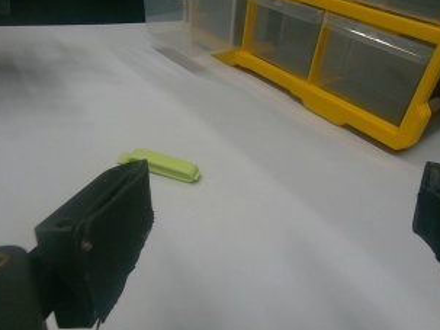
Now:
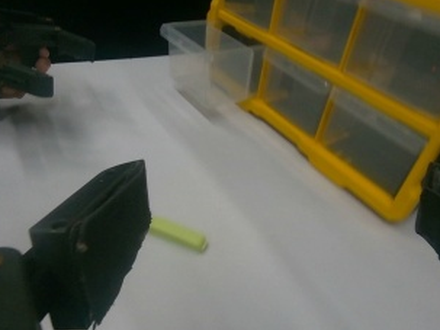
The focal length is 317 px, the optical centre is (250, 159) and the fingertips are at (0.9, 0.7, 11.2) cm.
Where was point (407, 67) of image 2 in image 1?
out of view
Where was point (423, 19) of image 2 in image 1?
out of view
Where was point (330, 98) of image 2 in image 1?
[323, 25]
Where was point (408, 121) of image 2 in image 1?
[411, 32]
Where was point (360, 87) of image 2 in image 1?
[356, 8]
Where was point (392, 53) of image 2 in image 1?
out of view
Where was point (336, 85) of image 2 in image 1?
[328, 11]
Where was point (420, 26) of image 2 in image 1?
out of view
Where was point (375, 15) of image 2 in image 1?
out of view
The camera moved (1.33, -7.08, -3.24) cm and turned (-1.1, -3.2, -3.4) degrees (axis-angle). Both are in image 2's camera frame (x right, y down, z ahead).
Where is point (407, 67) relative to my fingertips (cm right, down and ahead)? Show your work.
Match in image 1: out of view, so can't triangulate
Estimated depth ≈ 28.7 cm
Right of the camera = (x − centre x) × depth ÷ focal length = (407 − 250) × 28.7 ÷ 317 = 14.2 cm
Down from the camera = (y − centre y) × depth ÷ focal length = (67 − 159) × 28.7 ÷ 317 = -8.3 cm
Offset = (right, down, depth) − fingertips = (14.2, -8.3, 28.7) − (0.9, 0.7, 11.2) = (13.3, -9.0, 17.5) cm
Between the fingers? no
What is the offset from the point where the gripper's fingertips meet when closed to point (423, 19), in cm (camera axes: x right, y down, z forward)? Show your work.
Match in image 1: out of view, so can't triangulate
Estimated depth ≈ 26.1 cm
Right of the camera ≈ 14.4 cm
Down from the camera ≈ -11.6 cm
Offset = (right, down, depth) − fingertips = (14.4, -11.6, 26.1) − (0.9, 0.7, 11.2) = (13.5, -12.3, 14.9) cm
Between the fingers? no
